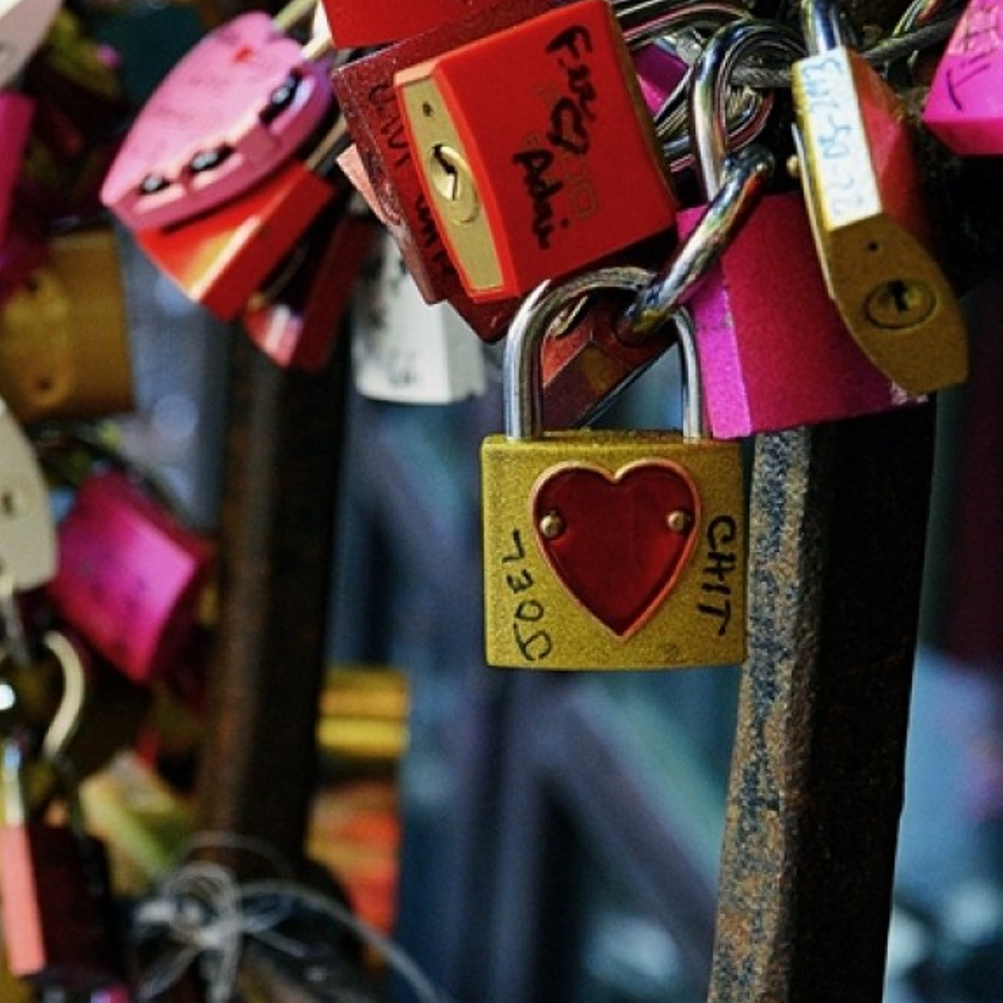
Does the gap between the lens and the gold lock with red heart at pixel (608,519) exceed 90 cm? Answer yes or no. no
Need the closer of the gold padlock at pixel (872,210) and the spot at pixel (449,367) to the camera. gold padlock at pixel (872,210)
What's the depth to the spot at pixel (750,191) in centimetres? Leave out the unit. 58.8
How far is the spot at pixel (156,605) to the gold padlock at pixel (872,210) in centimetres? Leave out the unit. 31.2
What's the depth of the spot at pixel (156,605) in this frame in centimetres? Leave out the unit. 84.4
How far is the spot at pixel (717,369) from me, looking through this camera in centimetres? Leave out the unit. 58.8
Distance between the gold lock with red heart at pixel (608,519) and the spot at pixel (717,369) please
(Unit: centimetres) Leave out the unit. 2.7
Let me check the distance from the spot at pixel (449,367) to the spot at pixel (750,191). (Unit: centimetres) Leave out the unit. 15.3
